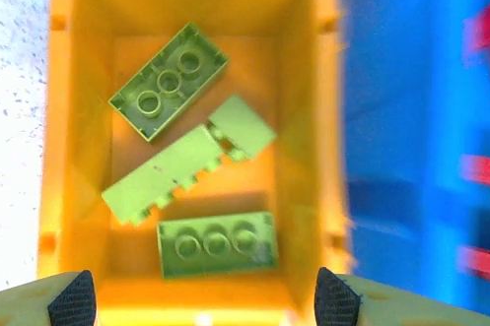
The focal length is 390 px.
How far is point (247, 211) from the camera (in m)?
0.224
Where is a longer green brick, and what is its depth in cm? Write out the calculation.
Position in the image: (148, 186)
Opposite edges: (113, 213), (215, 141)
Size in the image = √((215 - 113)² + (213 - 141)²) = 125 px
True size ≈ 6.3 cm
Distance from the camera = focal length × true size / size in the image = 390 × 6.3 / 125 = 19.7 cm
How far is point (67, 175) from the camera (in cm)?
15.3
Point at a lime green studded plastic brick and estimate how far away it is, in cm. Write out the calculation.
Position in the image: (175, 78)
Opposite edges: (129, 123), (209, 43)
Size in the image = √((209 - 129)² + (123 - 43)²) = 113 px
True size ≈ 6.2 cm
Distance from the camera = focal length × true size / size in the image = 390 × 6.2 / 113 = 21.4 cm
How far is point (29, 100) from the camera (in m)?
0.231
